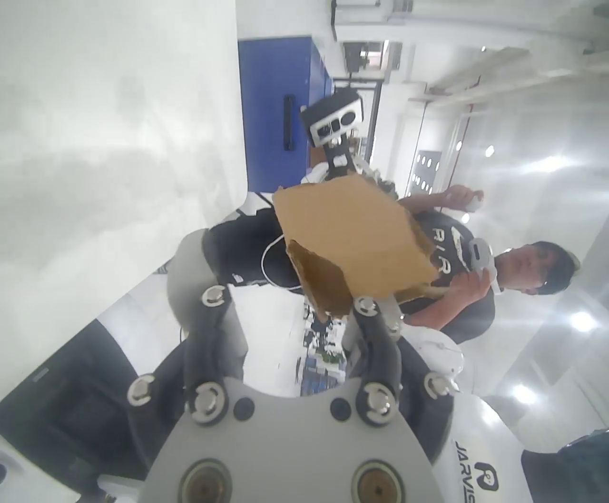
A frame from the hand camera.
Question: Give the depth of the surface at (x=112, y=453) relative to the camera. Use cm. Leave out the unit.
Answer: 57.2

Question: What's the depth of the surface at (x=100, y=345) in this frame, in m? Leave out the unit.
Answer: 0.627

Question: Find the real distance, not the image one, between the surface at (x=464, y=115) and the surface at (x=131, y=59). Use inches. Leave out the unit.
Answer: 324.1

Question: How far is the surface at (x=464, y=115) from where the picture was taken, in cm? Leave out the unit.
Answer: 592.9

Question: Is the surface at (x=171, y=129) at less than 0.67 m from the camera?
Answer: yes

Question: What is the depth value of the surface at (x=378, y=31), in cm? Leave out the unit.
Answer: 462.8

